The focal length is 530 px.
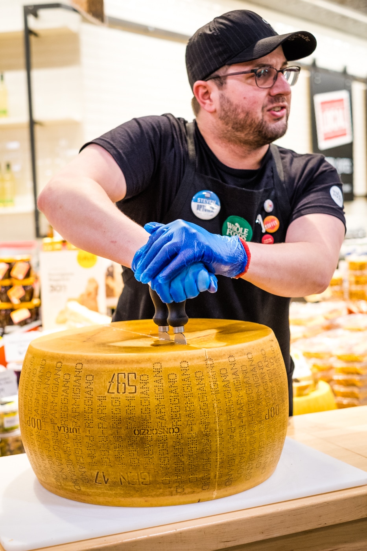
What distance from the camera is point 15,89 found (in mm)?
3715

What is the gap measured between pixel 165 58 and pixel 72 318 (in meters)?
2.50

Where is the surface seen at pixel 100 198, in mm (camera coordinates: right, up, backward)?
(-181, 170, -1171)

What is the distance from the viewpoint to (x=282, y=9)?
4.60m

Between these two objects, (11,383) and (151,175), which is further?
(11,383)

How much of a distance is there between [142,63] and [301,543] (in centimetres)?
375

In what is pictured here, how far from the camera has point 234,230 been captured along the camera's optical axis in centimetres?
147

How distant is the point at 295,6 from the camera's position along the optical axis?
179 inches

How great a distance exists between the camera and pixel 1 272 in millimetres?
2537

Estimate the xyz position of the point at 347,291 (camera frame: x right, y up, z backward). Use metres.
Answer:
(1.15, -0.11, -3.75)

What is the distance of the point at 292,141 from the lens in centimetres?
475

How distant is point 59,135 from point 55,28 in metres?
0.69

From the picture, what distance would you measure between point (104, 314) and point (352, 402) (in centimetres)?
137

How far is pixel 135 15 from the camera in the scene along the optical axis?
12.8 ft

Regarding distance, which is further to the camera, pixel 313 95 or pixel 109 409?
pixel 313 95

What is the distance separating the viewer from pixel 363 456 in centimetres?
100

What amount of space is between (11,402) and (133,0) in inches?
129

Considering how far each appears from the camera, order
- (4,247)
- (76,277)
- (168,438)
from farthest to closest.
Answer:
(4,247)
(76,277)
(168,438)

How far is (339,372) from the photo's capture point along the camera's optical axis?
280cm

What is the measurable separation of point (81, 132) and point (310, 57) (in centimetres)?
239

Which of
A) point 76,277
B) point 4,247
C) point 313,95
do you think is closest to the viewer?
point 76,277

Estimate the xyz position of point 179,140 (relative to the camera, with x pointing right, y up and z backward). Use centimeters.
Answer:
(-1, 38, -150)

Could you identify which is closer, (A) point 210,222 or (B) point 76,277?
(A) point 210,222
